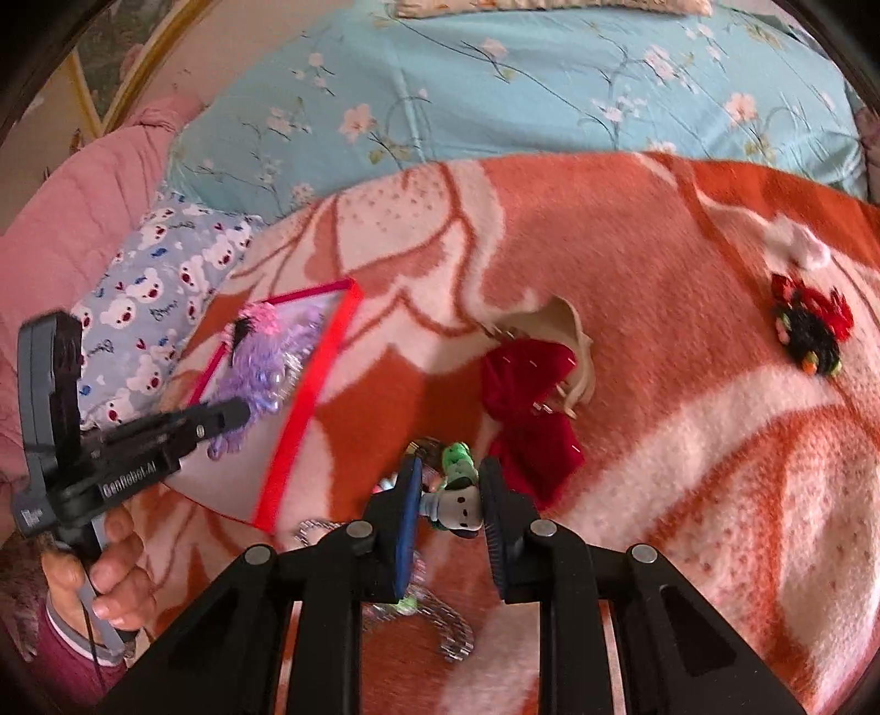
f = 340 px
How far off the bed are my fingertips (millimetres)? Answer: about 87 mm
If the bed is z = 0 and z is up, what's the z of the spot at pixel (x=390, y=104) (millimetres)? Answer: about 199 mm
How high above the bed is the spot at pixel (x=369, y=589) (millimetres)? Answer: about 137 mm
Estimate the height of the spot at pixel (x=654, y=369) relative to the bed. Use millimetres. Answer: about 0 mm
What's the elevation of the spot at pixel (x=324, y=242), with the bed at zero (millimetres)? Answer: about 54 mm
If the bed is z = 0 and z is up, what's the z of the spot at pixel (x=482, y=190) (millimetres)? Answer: about 48 mm
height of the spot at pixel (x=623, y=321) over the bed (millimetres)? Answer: about 0 mm
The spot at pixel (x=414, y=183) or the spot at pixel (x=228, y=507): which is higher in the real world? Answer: the spot at pixel (x=414, y=183)
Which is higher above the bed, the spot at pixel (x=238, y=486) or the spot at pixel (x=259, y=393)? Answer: the spot at pixel (x=259, y=393)
